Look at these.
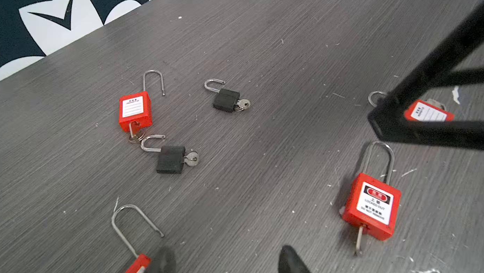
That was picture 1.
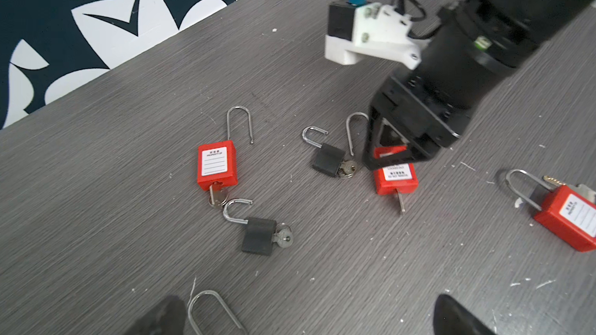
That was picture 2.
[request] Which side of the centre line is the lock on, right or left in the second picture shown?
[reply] right
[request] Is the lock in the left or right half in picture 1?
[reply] right
